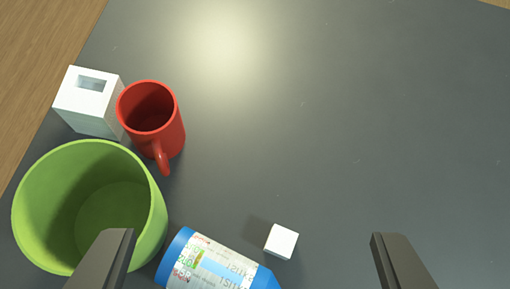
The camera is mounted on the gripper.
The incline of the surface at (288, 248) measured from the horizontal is 0°.
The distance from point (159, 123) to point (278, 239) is 22.6 centimeters.
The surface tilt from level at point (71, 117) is 90°.
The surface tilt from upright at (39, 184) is 1°.
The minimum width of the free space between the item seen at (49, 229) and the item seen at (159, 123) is 1.2 centimeters.
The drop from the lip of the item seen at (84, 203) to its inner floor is 13.3 centimeters.
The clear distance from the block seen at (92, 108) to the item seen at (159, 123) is 1.6 centimeters.
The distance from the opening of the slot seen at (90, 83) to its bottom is 1.5 centimeters.
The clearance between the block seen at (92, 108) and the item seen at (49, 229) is 4.9 centimeters.
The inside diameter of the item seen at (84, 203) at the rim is 12.4 centimeters.
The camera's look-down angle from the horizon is 70°.
